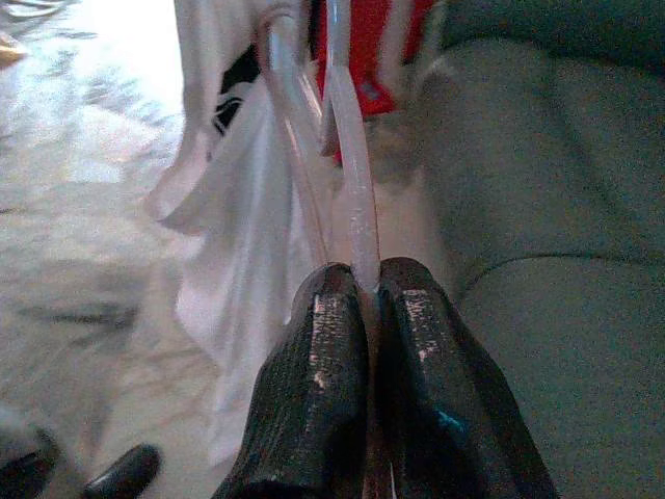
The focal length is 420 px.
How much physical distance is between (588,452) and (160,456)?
2.080 ft

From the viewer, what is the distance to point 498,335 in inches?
18.35

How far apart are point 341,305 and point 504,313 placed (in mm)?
448

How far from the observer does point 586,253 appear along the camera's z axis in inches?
18.74

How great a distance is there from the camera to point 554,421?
38.7cm

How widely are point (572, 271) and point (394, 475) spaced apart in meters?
0.47

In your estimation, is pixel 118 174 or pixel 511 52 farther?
pixel 118 174

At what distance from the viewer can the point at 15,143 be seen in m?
1.19

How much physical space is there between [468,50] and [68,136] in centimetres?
111.6

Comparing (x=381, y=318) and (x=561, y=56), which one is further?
(x=561, y=56)

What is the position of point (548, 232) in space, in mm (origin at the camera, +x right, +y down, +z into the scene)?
(257, -15, 496)

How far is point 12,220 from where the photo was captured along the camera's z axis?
1.01 meters

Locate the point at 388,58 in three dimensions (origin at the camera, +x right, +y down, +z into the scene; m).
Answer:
(0.108, -0.361, 0.811)

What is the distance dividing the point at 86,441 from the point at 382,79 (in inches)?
33.35

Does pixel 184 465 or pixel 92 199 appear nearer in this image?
pixel 184 465

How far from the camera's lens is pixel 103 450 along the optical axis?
70.0cm

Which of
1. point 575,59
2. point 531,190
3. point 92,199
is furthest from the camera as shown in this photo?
point 92,199

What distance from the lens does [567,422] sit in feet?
1.25

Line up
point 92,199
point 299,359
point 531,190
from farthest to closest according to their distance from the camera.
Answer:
point 92,199 > point 531,190 > point 299,359

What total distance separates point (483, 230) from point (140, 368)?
0.67m

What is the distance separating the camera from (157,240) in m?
0.98

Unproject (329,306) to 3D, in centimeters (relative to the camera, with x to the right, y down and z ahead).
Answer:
(0.0, 1.0, 6.9)

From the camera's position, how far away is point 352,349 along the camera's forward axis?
0.207 ft
